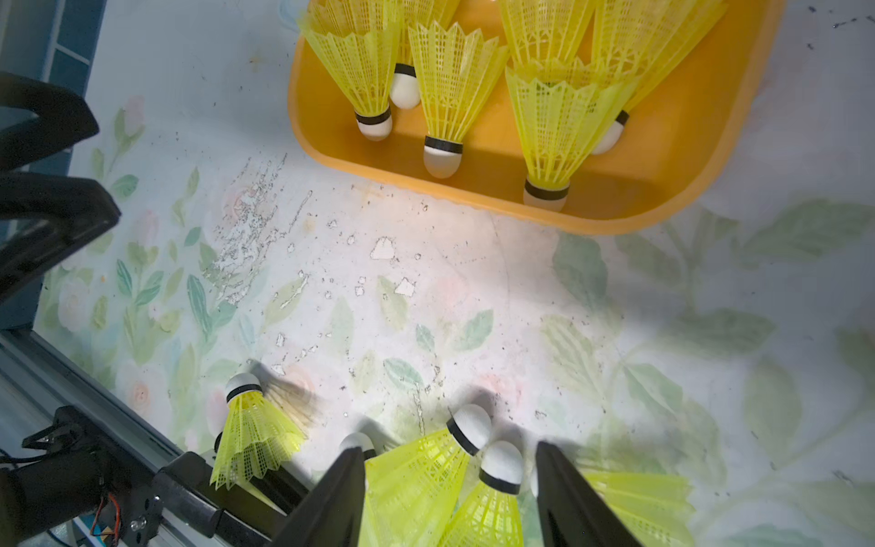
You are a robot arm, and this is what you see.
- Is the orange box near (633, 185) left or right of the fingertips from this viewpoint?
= right
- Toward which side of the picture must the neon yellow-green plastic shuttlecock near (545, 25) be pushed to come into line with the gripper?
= left
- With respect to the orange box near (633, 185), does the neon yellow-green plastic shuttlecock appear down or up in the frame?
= up
